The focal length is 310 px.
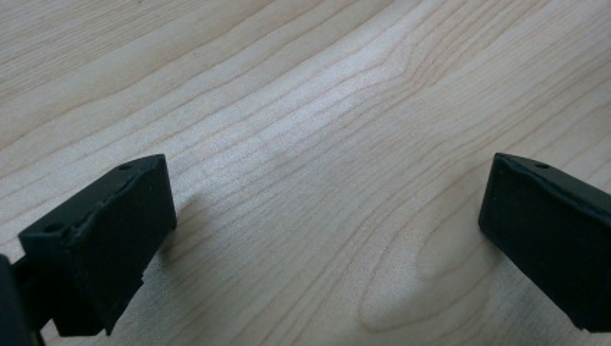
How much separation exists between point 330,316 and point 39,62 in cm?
13.8

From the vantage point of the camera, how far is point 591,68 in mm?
119

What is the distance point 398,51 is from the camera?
0.121 m

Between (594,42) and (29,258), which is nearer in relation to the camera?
(29,258)

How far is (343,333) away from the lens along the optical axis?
0.084 m

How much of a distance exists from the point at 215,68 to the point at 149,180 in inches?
2.35

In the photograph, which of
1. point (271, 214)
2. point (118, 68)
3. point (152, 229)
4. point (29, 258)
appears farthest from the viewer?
point (118, 68)

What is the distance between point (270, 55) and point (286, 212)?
0.062m

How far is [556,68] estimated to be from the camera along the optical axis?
0.119 m

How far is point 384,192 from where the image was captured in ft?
0.325

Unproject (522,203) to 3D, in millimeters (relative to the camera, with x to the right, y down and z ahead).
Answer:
(50, 7, 72)

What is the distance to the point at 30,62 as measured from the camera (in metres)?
0.117

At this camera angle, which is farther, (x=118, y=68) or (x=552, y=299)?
(x=118, y=68)

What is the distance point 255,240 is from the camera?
0.093 meters

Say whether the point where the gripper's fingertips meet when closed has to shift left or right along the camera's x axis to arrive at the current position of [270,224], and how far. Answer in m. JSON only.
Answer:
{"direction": "left", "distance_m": 0.021}

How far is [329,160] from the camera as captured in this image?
0.103 m

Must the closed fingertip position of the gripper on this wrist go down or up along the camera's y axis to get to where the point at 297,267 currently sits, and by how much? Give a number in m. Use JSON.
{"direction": "down", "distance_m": 0.025}

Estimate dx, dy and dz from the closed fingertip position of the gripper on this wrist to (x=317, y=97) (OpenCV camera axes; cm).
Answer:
(-0.6, -2.9, 0.1)

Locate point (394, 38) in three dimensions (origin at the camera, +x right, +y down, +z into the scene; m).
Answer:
(0.035, -0.053, 0.123)

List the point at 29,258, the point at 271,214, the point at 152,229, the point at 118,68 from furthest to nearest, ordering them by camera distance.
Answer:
the point at 118,68
the point at 271,214
the point at 152,229
the point at 29,258

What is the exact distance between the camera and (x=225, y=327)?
8.4 centimetres

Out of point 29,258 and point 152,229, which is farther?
point 152,229

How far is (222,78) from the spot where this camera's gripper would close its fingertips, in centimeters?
5.5

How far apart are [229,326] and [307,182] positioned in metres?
0.047

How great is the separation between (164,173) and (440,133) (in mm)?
88

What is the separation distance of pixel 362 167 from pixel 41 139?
10.8 centimetres

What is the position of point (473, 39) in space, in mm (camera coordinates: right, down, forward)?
(67, -53, 123)
